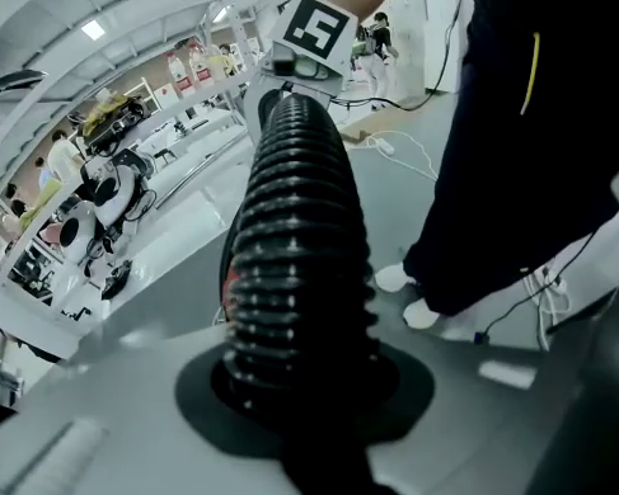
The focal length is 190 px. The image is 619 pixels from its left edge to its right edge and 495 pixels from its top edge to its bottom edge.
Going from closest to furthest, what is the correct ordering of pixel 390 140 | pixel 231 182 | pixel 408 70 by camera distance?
pixel 390 140 < pixel 231 182 < pixel 408 70

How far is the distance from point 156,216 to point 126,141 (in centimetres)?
39.3

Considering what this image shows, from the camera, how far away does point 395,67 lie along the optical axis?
6.856 ft

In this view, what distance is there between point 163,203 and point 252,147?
0.561m

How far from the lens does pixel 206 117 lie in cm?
131.7

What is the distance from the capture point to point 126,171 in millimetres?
740

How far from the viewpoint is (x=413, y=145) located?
1223 millimetres

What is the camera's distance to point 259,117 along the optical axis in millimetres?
189

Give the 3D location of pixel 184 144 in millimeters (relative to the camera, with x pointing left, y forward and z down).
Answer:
(947, 1145, -767)

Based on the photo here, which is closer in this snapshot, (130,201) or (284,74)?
(284,74)

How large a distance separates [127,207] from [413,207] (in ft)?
4.885

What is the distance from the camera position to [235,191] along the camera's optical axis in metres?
1.535

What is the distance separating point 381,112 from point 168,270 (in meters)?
2.666

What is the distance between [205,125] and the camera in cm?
118.6

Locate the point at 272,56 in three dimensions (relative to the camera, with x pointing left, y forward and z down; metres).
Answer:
(0.035, 0.134, -0.191)

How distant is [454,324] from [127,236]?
1.483 metres

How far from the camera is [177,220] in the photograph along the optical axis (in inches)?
58.14

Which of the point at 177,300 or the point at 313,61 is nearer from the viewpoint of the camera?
the point at 313,61

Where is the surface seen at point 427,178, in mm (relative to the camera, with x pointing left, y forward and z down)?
(-720, 1014, -396)

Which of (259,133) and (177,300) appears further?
(177,300)

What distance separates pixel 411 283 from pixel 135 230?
128.9cm

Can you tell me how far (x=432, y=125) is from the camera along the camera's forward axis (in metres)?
1.359

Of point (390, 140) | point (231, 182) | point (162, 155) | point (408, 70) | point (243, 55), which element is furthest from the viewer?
point (162, 155)
